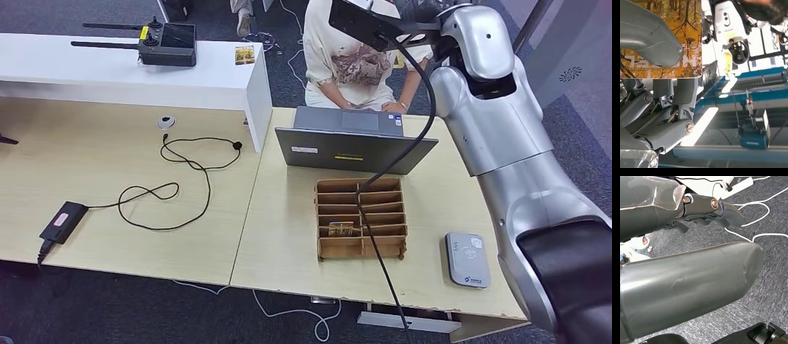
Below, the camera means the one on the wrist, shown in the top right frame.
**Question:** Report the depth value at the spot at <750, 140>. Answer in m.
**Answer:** 1.90 meters

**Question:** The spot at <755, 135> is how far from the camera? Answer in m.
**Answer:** 1.90 meters

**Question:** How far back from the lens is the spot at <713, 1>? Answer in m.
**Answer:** 1.82 meters

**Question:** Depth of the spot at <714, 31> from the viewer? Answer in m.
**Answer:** 1.92 meters

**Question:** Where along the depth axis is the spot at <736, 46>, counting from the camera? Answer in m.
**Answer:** 1.97 meters

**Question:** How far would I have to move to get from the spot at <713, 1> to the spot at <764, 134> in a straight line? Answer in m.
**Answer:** 1.35 meters

